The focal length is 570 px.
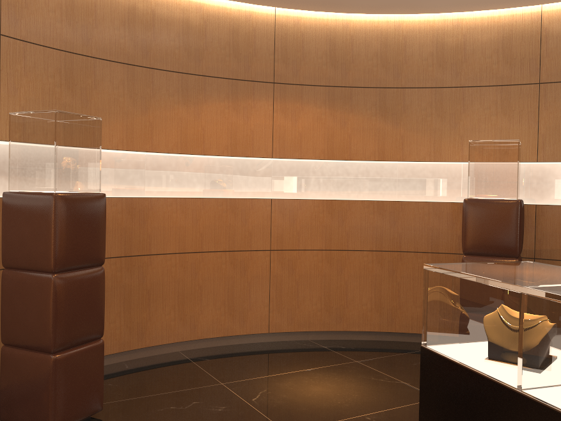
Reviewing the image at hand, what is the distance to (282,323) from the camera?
5.74 meters

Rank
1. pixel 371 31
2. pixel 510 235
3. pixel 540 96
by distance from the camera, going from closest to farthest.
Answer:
pixel 510 235, pixel 540 96, pixel 371 31

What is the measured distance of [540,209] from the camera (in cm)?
542

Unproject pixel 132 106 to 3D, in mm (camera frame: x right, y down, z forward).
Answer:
(-1290, -903, 4894)

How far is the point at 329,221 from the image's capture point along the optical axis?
579cm

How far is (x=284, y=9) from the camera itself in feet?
18.4

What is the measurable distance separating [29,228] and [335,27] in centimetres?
366

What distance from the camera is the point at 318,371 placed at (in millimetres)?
4871

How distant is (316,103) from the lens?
225 inches

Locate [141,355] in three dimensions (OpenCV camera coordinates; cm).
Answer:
(-126, 131, 513)

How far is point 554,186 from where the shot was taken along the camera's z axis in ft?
17.6

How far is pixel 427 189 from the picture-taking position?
18.9 feet

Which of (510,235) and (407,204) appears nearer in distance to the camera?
(510,235)

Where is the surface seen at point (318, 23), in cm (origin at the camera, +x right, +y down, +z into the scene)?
(39, -188, 569)

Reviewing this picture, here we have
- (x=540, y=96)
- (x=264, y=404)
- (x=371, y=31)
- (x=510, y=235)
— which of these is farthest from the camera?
(x=371, y=31)

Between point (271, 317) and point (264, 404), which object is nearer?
point (264, 404)

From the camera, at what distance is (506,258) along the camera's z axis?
4.80 m

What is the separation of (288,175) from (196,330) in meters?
1.75

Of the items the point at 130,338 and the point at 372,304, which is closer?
the point at 130,338

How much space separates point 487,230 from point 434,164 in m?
1.13

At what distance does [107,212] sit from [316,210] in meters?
2.07

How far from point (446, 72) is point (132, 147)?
316 cm

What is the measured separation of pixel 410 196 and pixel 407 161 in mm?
352
